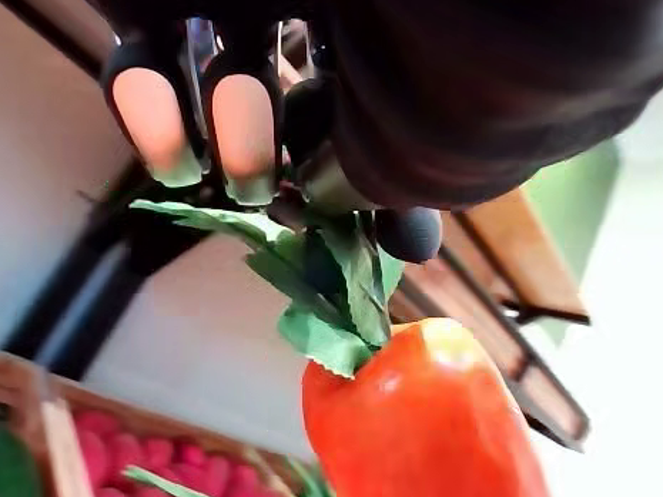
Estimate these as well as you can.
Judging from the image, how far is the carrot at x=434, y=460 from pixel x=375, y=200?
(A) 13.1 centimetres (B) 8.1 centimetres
B
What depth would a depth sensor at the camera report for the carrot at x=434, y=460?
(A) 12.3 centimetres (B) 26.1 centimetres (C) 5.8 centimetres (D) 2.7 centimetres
A
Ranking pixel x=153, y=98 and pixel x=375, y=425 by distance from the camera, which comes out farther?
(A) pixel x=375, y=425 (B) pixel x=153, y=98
A
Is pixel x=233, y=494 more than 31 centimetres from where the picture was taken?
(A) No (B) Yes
B
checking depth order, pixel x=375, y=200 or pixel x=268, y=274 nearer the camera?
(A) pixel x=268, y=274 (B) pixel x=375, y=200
B
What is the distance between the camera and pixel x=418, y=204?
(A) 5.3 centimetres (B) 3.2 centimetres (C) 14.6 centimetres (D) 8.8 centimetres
D
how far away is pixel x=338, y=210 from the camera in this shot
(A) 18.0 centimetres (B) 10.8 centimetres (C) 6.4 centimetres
B
